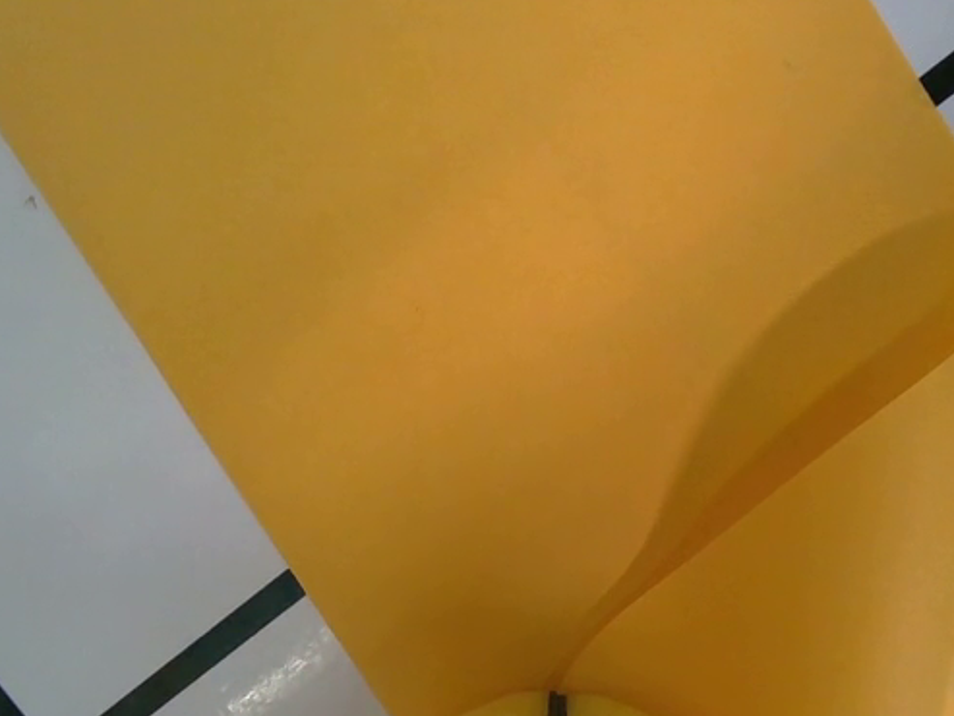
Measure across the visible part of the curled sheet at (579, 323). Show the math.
True span ≈ 9.4 cm
Endpoints: (270, 529), (923, 96)
Apparent span = sqrt((923 - 270)^2 + (529 - 96)^2) = 784 px
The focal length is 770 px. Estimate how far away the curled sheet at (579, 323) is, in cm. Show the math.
Depth = focal length * true span / apparent span = 770 * 9.4 / 784 = 9.2 cm
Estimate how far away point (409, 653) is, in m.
0.10
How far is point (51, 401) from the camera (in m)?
0.10
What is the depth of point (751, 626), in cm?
9.3
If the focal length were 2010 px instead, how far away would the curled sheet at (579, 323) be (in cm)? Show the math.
Depth = focal length * true span / apparent span = 2010 * 9.4 / 784 = 24.1 cm
